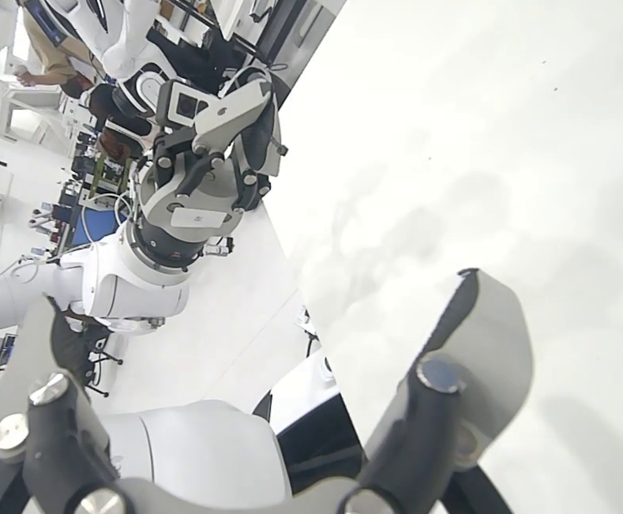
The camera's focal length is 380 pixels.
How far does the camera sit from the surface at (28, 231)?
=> approximately 183.5 in
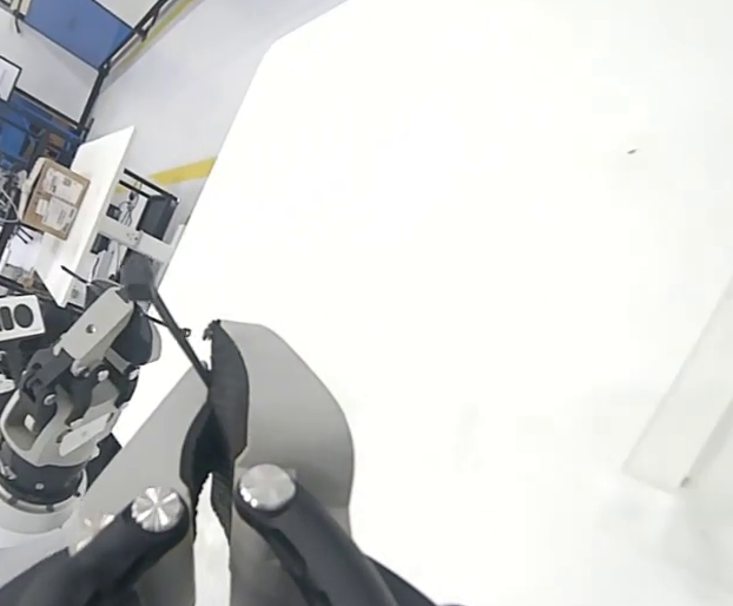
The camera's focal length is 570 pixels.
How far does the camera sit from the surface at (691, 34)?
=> approximately 13.4 in
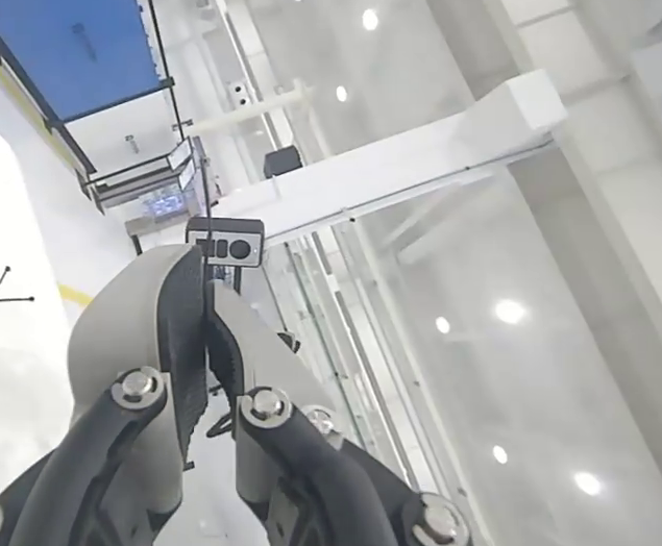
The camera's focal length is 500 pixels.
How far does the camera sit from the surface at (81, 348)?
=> approximately 3.6 in
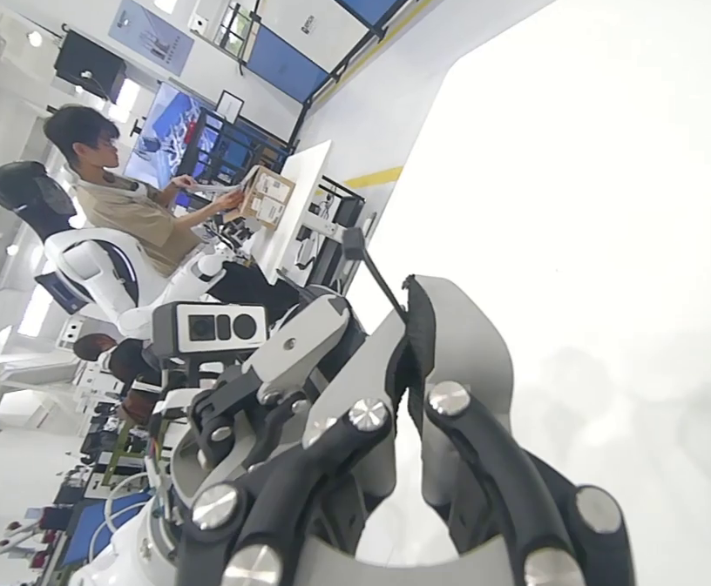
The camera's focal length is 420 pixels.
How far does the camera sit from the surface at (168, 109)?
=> approximately 164.5 in
